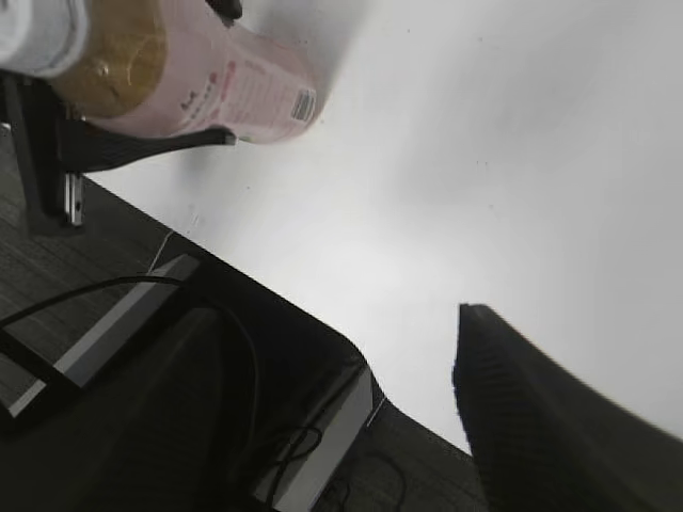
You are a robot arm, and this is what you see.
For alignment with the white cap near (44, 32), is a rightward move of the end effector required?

no

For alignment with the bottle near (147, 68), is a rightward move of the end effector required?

no

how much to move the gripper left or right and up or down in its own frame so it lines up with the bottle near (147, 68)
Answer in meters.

0.065 left, then 0.050 up

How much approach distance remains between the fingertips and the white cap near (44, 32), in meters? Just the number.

0.069

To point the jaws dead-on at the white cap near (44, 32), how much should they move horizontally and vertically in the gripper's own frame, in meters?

0.085 left, then 0.064 up

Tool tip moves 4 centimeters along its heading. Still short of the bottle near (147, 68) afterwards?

yes

